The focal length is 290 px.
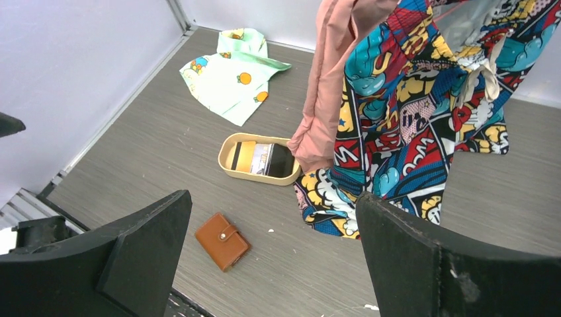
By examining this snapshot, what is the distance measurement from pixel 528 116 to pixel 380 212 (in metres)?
0.713

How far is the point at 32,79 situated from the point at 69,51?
0.379 ft

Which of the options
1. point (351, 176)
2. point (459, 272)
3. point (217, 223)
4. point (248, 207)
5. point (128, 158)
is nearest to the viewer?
point (459, 272)

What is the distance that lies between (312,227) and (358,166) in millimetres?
212

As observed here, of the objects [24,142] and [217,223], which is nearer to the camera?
[217,223]

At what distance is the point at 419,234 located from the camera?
0.086 m

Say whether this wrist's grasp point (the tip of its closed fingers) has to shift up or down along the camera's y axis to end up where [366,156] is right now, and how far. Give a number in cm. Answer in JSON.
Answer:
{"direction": "up", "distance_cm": 2.7}

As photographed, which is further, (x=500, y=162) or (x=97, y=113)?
(x=97, y=113)

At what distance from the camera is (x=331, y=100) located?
41.2 centimetres

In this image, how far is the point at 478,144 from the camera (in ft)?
1.858

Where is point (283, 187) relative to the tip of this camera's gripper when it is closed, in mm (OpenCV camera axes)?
(17, 39, 486)

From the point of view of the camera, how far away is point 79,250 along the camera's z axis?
0.071 m

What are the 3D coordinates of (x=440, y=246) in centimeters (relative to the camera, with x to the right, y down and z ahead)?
(4.4, 2.2, 7.5)

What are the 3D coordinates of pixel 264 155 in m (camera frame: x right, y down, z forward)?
(-0.027, -0.015, 0.656)

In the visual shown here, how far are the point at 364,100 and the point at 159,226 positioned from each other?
11.65 inches

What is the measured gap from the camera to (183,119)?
2.598 ft

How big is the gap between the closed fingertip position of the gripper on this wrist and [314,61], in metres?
0.287

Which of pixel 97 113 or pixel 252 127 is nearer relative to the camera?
pixel 252 127

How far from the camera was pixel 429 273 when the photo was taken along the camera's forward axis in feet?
0.259

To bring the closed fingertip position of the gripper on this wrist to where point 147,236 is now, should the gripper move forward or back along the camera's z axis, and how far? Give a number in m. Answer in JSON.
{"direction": "back", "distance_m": 0.050}

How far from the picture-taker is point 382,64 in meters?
0.317

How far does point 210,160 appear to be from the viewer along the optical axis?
0.708 metres

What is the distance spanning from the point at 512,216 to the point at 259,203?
0.484 metres

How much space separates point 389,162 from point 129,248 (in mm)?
515

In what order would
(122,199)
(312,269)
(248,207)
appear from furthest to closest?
1. (122,199)
2. (248,207)
3. (312,269)

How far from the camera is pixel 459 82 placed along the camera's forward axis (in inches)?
18.08

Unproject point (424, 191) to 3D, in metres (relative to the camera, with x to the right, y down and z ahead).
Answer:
(0.285, 0.056, 0.551)
